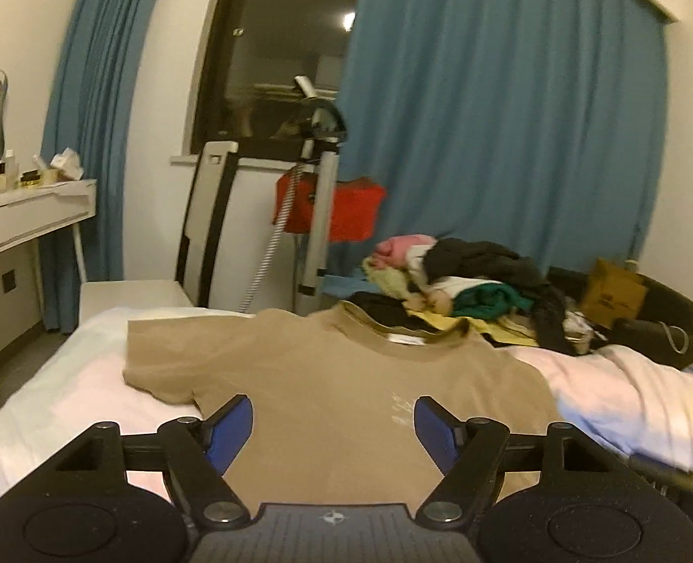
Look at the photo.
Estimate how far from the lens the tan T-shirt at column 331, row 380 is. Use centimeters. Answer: Approx. 46 cm.
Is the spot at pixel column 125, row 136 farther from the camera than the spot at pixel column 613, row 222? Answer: No.
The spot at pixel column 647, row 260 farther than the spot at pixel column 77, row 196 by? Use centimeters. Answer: Approx. 40 cm.
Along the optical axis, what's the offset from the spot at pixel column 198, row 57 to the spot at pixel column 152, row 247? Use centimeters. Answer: Approx. 21 cm.
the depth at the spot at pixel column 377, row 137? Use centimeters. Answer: Approx. 143 cm.
